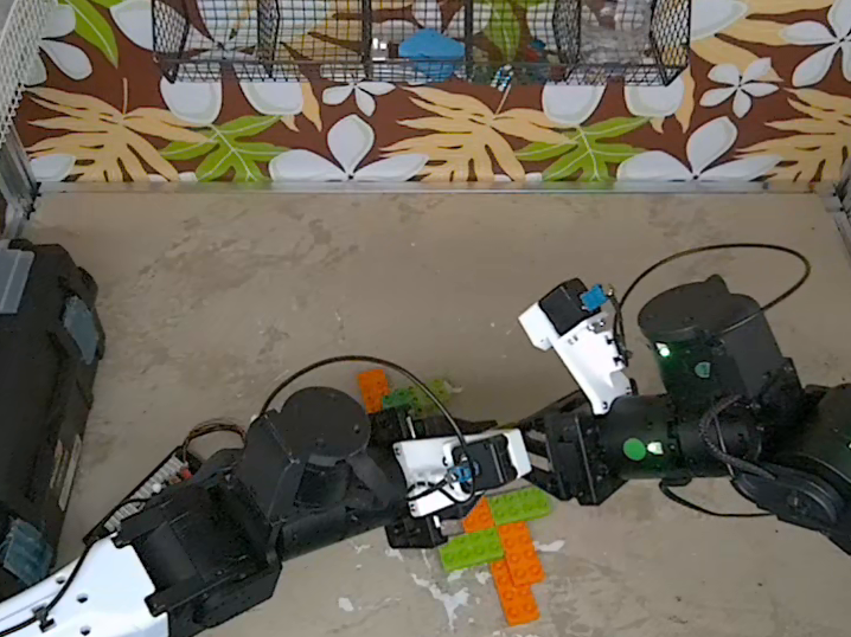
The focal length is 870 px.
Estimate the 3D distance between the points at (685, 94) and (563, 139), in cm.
17.0
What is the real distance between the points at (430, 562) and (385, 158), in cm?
58.4
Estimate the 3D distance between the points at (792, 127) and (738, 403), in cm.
81.9
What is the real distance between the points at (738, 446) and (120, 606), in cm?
36.8
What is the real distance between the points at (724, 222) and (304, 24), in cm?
63.8
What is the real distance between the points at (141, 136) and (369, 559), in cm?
66.0
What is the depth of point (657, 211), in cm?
121.5
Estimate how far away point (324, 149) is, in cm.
123.1
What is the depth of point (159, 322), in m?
1.09
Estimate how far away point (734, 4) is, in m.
1.05
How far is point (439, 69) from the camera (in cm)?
91.7
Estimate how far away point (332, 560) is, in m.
0.89
